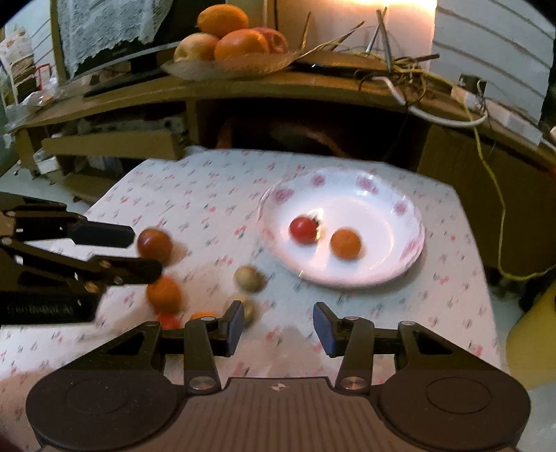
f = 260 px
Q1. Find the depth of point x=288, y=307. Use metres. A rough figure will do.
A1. 0.22

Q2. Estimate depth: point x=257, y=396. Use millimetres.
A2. 48

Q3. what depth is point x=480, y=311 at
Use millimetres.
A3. 200

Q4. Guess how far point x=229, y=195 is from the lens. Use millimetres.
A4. 340

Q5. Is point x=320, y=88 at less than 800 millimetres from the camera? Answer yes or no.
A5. Yes

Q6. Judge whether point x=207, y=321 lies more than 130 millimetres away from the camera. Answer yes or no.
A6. No

